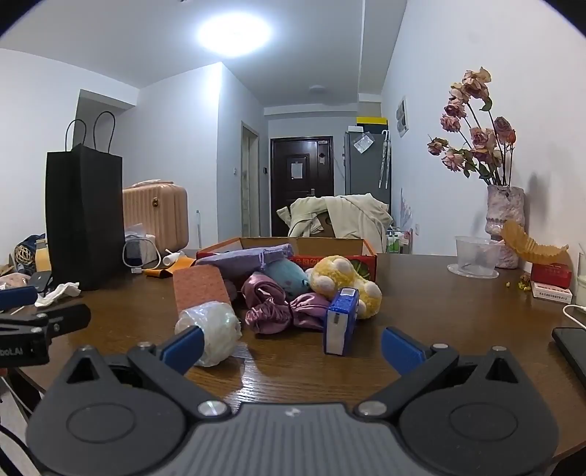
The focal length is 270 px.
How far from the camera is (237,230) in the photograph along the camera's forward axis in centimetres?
363.9

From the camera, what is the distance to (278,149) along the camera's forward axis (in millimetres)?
4776

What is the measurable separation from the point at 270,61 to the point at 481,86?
124.27 inches

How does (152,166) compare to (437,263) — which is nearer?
(437,263)

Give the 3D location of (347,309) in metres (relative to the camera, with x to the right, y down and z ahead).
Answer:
(0.053, 0.046, 0.269)

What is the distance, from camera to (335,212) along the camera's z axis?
135.0 centimetres

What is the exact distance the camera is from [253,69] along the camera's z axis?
2857 millimetres

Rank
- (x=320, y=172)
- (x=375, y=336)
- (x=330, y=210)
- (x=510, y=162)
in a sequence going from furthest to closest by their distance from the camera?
1. (x=320, y=172)
2. (x=330, y=210)
3. (x=510, y=162)
4. (x=375, y=336)

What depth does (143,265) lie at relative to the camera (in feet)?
2.311

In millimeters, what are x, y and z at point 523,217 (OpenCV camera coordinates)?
(655, -135, 565)

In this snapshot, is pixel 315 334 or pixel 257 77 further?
pixel 257 77

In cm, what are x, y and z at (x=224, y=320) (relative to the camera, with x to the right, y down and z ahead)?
(-6.9, 5.5, 25.7)

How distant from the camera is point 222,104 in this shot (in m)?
2.790

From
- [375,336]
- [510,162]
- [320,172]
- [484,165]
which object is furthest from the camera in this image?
[320,172]

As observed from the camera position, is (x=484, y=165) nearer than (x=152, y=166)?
Yes

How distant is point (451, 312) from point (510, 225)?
1.094 feet

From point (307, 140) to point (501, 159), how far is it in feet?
14.899

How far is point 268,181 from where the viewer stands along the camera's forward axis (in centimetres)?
487.0

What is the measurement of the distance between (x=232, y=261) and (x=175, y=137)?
320.5 centimetres

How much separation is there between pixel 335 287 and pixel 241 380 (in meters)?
0.169

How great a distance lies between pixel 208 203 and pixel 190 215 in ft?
0.892

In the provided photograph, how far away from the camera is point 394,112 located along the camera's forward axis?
8.142 ft

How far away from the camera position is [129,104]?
8.946 ft
